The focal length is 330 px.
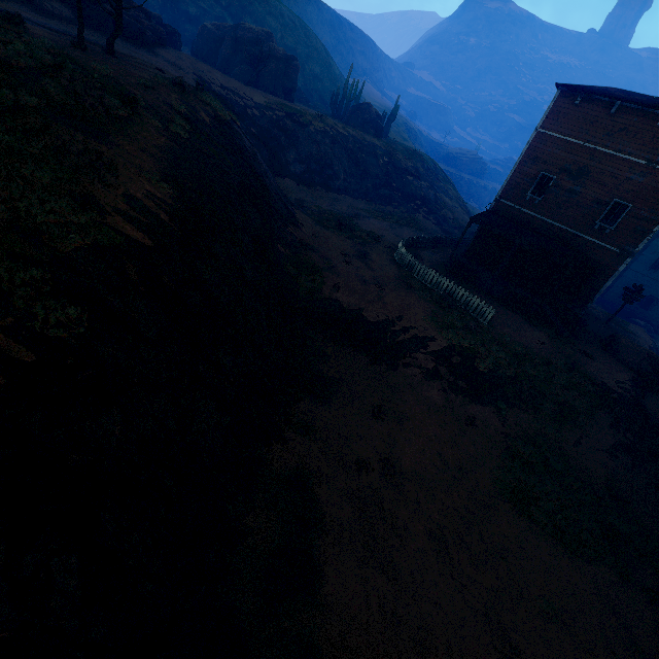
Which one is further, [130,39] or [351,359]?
[130,39]

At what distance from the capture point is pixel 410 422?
12414 mm

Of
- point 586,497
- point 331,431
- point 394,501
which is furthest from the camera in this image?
point 586,497

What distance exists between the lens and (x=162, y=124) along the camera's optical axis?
11.8 m

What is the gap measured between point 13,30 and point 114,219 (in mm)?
10787

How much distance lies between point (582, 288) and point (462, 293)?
6683 mm

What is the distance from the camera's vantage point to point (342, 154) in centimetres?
3328

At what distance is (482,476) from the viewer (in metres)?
11.5

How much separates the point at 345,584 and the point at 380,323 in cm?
1012

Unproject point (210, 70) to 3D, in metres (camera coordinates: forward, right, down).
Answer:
(28.33, -10.22, -22.26)

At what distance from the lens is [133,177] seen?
8.34 m

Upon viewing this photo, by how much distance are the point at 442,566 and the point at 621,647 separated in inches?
191

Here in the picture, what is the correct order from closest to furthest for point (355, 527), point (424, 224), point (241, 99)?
point (355, 527) < point (241, 99) < point (424, 224)

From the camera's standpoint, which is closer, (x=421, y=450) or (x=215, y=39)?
(x=421, y=450)

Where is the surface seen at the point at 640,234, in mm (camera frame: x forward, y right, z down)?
(17188, 16248, -4968)

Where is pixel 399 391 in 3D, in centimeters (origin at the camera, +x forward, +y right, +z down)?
(1348, 284, 255)

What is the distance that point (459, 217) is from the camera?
39.4 metres

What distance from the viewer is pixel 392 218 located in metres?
31.6

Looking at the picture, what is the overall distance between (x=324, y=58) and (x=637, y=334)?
209 ft

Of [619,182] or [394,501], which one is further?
[619,182]

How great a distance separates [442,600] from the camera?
26.0 ft

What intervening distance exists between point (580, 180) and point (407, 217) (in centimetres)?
1711

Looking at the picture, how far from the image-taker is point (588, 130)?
17.7 metres
